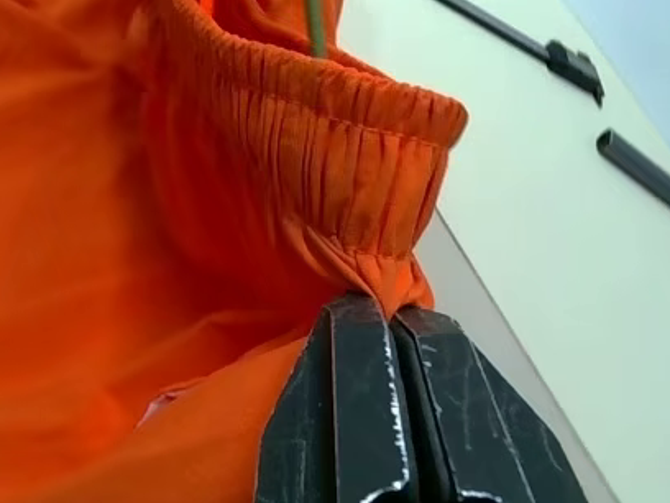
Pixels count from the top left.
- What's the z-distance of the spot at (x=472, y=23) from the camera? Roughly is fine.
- approx. 0.53 metres
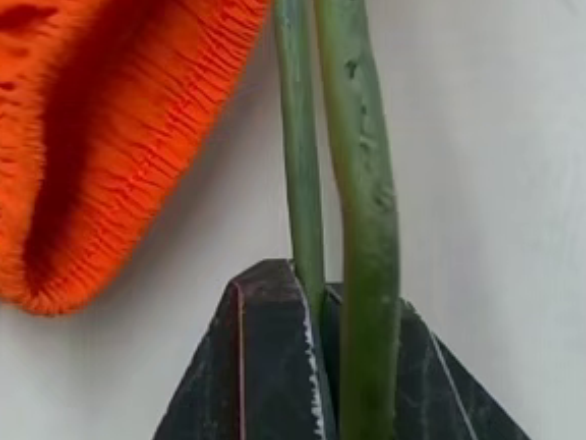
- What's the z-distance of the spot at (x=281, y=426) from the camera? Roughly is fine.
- approx. 0.06 metres
